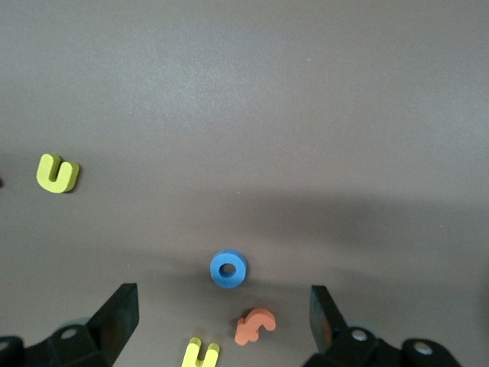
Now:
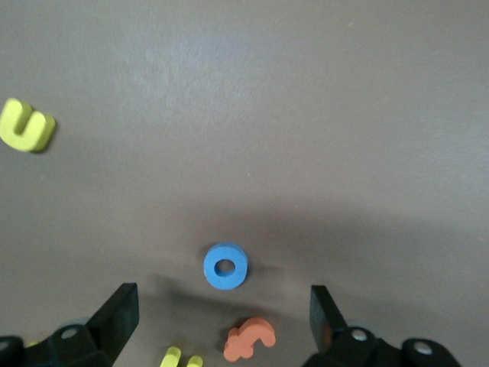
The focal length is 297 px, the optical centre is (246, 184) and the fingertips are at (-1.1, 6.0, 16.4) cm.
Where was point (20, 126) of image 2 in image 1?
[53, 174]
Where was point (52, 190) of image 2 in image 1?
[83, 221]
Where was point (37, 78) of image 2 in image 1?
[62, 133]
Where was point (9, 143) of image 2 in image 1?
[46, 188]
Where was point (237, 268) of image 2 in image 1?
[237, 270]
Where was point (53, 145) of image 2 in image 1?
[80, 185]
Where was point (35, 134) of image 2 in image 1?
[65, 179]
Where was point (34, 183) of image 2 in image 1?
[69, 217]
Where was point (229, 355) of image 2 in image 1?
[239, 340]
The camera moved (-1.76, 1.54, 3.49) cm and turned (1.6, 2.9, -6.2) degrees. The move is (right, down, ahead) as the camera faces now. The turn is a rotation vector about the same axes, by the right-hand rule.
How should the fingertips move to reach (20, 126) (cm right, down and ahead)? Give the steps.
Match in image 1: (53, 174)
Lens distortion: small
With the camera's turn undone = (53, 174) rotated by (-1.6, -2.9, 6.2) degrees = (33, 160)
Disparity in y = 160 - 126 = 34 px
Pixels from centre = 160 - 184 = -24 px
Depth = (focal length × move down - pixels from centre × move ahead) / disparity = (297 × 1.54 - (-24) × 3.49) / 34 = (457.38 - (-83.76)) / 34 = 541.14 / 34 = 15.9 cm
Right of the camera ≈ -12.3 cm
Down from the camera ≈ -3.2 cm
Offset = (right, down, depth) - fingertips = (-12.3, -3.2, 15.9) - (-1.1, 6.0, 16.4) = (-11.2, -9.2, -0.5) cm
Is that point where the fingertips would close? no
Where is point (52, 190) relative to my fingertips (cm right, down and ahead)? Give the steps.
Match in image 1: (83, 221)
Lens distortion: small
With the camera's turn undone = (83, 221) rotated by (-1.6, -2.9, 6.2) degrees = (59, 211)
Disparity in y = 211 - 190 = 21 px
Pixels from centre = 211 - 184 = 27 px
Depth = (focal length × move down - pixels from centre × move ahead) / disparity = (297 × 1.54 - 27 × 3.49) / 21 = (457.38 - 94.23) / 21 = 363.15 / 21 = 17.3 cm
Right of the camera ≈ -11.5 cm
Down from the camera ≈ 0.4 cm
Offset = (right, down, depth) - fingertips = (-11.5, 0.4, 17.3) - (-1.1, 6.0, 16.4) = (-10.4, -5.6, 0.9) cm
Is that point where the fingertips would close? no
